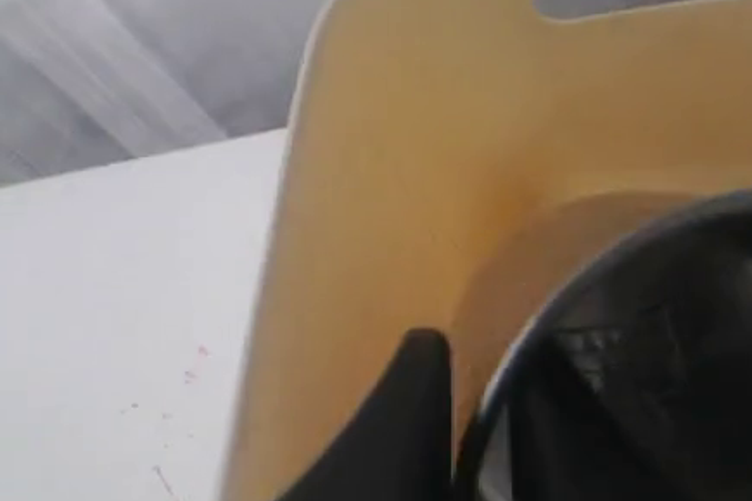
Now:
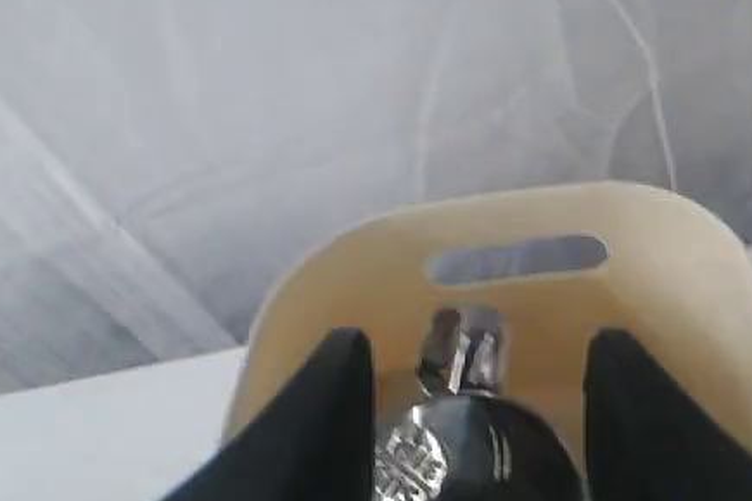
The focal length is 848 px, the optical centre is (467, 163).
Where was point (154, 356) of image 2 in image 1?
[132, 154]
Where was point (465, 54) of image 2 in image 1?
out of view
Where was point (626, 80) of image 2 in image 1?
out of view
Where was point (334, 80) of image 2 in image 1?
out of view
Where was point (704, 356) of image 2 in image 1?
out of view
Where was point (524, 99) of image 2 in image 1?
out of view
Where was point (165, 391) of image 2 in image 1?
[152, 184]
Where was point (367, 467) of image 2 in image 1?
on the gripper
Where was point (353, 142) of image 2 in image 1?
out of view
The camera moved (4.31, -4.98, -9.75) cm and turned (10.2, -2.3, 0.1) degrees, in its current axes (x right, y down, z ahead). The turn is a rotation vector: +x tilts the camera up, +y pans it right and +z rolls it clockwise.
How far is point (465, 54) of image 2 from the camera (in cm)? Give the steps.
Match in image 1: out of view, so can't triangulate
Estimated depth ~ 41.7 cm
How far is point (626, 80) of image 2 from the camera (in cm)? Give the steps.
Match in image 1: out of view, so can't triangulate
Estimated depth ~ 43.2 cm
